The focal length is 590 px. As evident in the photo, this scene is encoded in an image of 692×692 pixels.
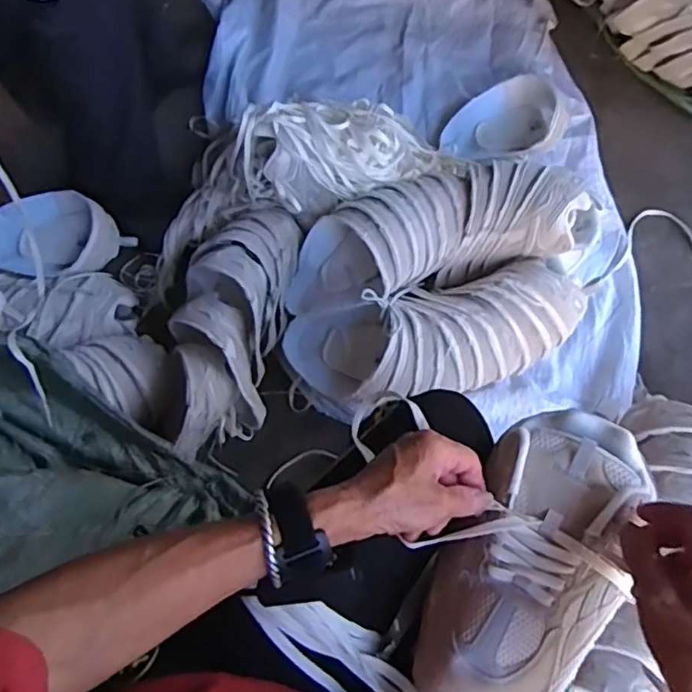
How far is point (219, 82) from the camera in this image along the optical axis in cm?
131.2

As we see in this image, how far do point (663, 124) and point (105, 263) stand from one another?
1109mm

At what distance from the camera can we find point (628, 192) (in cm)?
110.6

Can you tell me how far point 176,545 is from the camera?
0.339 metres

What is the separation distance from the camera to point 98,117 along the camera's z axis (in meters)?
0.996

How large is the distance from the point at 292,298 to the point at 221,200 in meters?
0.237

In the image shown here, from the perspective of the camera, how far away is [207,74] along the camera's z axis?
1.323m

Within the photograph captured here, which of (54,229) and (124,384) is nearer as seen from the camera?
(124,384)

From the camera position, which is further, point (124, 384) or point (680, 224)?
point (680, 224)

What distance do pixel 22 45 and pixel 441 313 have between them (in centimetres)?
75.6

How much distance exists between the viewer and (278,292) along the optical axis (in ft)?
3.221

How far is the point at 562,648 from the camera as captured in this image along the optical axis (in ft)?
1.375

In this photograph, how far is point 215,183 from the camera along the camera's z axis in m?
1.109

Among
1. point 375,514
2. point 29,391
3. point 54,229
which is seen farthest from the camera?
point 54,229

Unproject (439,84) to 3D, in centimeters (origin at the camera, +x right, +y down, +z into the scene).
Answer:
(19.5, -54.6, 123.4)

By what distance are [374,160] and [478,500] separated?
0.668 m

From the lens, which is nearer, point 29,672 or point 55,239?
point 29,672

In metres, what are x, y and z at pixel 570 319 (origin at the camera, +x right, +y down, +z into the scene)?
(0.343, -0.040, 0.902)

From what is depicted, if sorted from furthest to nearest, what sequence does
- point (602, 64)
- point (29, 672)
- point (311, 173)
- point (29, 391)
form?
point (602, 64) → point (311, 173) → point (29, 391) → point (29, 672)

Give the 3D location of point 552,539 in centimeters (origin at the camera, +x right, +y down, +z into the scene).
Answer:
(14.8, 13.9, 42.2)

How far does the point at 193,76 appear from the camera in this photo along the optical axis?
4.342 ft

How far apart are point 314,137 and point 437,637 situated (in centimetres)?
73.5

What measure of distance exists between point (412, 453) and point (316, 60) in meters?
1.152
